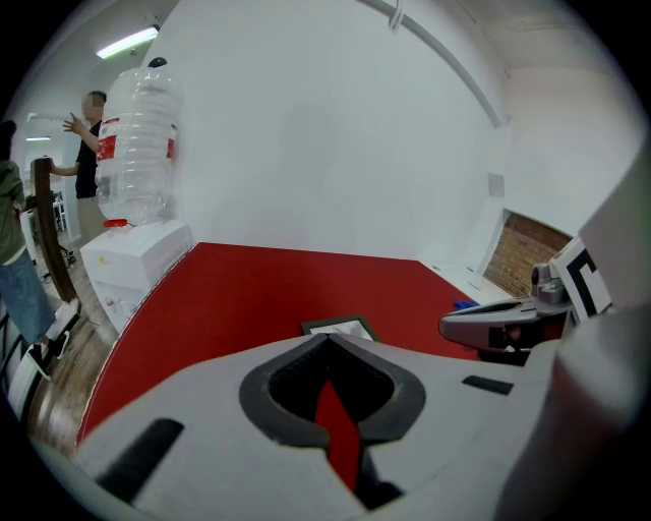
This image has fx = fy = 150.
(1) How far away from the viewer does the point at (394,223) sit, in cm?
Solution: roughly 74cm
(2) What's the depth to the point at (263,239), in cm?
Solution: roughly 59cm
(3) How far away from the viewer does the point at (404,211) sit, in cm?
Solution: roughly 72cm
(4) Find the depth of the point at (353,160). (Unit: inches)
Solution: roughly 22in
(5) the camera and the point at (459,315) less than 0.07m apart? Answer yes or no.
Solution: no
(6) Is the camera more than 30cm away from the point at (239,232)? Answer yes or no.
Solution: yes
